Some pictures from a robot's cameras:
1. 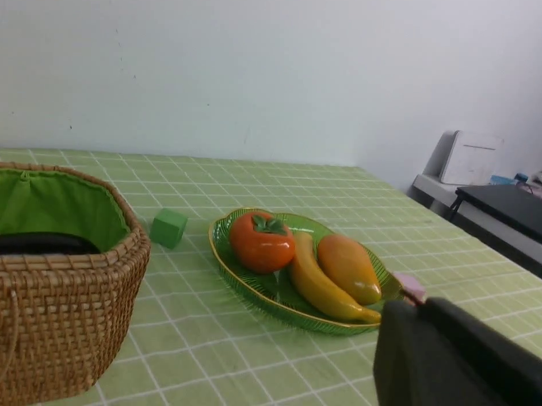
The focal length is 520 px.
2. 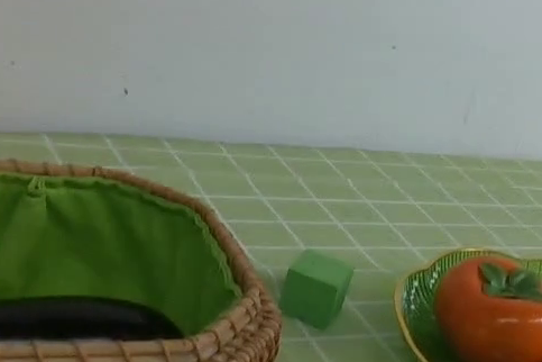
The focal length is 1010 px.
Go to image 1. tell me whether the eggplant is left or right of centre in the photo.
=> Left.
